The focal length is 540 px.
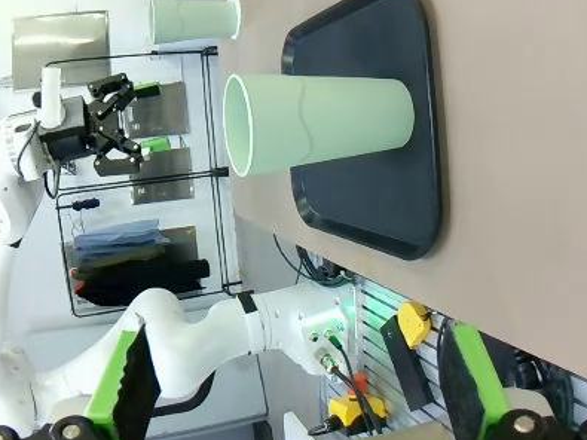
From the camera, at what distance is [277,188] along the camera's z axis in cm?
87.0

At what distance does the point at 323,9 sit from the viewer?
2.018ft

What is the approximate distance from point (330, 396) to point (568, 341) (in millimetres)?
825

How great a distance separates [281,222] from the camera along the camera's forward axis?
870 mm

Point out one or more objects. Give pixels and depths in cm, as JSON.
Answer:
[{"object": "tray cup", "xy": [314, 125], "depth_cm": 43.4}]

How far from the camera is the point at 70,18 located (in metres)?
3.758

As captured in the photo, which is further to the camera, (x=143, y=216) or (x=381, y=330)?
(x=143, y=216)

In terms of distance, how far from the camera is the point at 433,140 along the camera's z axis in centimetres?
44.4

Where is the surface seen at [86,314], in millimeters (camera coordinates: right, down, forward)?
(-1633, 763, 4047)

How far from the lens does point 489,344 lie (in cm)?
61.5

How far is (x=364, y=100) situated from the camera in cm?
45.9

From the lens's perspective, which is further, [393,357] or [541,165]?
[393,357]

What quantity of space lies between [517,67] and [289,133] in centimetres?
18.3

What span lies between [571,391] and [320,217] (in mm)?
377

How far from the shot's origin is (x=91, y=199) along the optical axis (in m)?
3.976

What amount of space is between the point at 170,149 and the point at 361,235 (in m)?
3.774

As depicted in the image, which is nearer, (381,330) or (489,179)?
(489,179)

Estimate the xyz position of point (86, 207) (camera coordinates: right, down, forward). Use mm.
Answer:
(-1591, -85, 3970)
